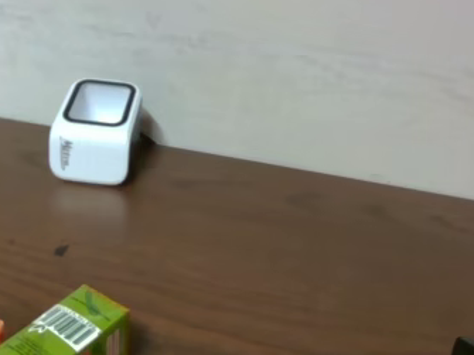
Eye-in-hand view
Straight-line distance, the white scanner at x=95, y=122 to the barcode at x=67, y=324: two hundred ninety-two millimetres.
Seen from the camera, of the barcode at x=67, y=324 and the white scanner the further one is the white scanner.
In reality, the white scanner is eighty-eight millimetres wide.
